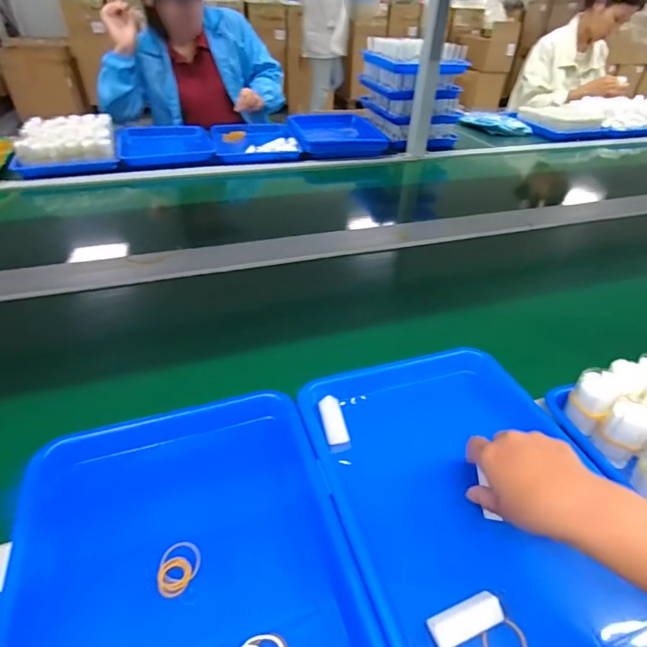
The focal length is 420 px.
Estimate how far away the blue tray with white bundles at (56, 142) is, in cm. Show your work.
Edge pixels: (7, 168), (118, 160)
True span ~ 29.9 cm
Span in the image = sqrt((118 - 7)**2 + (168 - 160)**2) = 111 px
Depth = focal length * true span / span in the image = 420 * 29.9 / 111 = 113.1 cm
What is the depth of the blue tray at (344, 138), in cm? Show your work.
Edge pixels: (296, 138), (384, 134)
True span ~ 27.9 cm
Span in the image = sqrt((384 - 296)**2 + (138 - 134)**2) = 88 px
Depth = focal length * true span / span in the image = 420 * 27.9 / 88 = 133.2 cm
